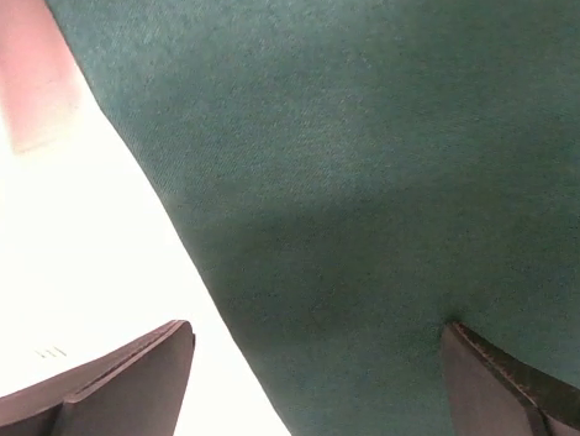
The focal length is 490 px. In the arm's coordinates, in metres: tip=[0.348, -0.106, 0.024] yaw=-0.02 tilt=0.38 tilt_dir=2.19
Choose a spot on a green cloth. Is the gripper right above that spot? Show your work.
Green cloth: pixel (383, 158)
Spot straight below the gripper: (317, 324)
Offset right in the image ≈ 0.017 m
Offset up in the image ≈ 0.054 m
Image right, in the arm's axes = (cos(yaw), sin(yaw)) = (cos(-0.02), sin(-0.02)) = (1.000, -0.020)
Image up, in the arm's axes = (-sin(yaw), cos(yaw)) = (0.020, 1.000)
Move = offset right × image right + offset up × image up = 0.017 × (1.000, -0.020) + 0.054 × (0.020, 1.000) = (0.018, 0.054) m
Goal = tip + move = (0.348, -0.106) + (0.018, 0.054) = (0.366, -0.052) m
Distance to move = √(0.018² + 0.054²) = 0.057 m
Lined up (within 0.02 m)? 0.057 ≥ 0.02, so no
